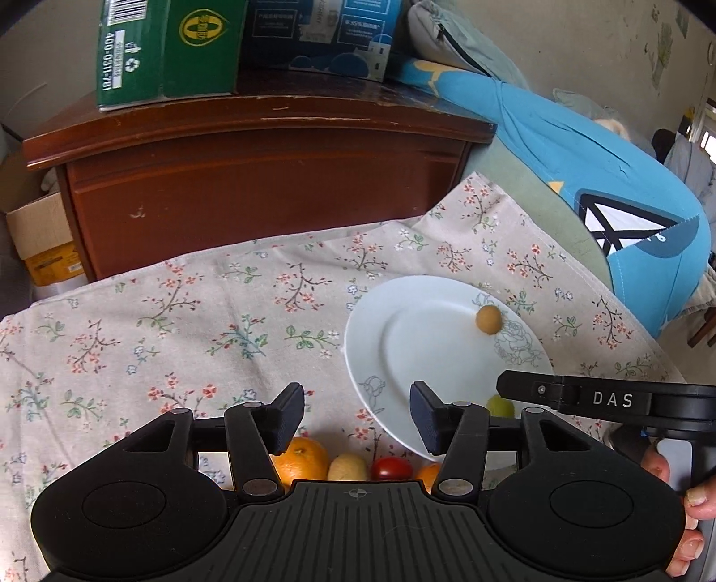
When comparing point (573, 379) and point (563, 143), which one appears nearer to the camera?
point (573, 379)

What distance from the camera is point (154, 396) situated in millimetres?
210

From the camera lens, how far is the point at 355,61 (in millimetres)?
407

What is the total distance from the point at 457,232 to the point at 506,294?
0.106 m

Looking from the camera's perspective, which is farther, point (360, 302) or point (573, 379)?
point (360, 302)

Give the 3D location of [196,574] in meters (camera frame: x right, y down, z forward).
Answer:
(-0.025, 0.041, 0.035)

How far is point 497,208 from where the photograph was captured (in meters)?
0.375

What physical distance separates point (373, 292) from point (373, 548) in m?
0.273

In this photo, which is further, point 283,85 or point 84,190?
point 283,85

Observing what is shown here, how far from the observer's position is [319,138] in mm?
282

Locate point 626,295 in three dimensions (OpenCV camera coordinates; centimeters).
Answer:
(26.9, -1.4, 25.6)

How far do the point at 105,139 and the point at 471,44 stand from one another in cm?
45.7

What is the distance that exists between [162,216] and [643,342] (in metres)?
0.488

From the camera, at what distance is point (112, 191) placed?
0.216 meters

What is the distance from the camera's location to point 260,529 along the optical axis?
0.048 meters

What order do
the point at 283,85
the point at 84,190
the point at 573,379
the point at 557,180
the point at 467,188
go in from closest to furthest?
the point at 573,379 < the point at 84,190 < the point at 283,85 < the point at 557,180 < the point at 467,188

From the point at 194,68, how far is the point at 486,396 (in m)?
0.353

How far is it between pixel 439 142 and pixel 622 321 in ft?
0.938

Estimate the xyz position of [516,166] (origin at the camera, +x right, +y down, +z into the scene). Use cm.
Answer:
(19.0, -17.3, 34.5)

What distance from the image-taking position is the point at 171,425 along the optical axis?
82 mm

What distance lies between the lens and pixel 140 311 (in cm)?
25.6

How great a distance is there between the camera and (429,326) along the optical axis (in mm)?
312

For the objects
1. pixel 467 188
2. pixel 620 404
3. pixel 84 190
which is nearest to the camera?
pixel 620 404
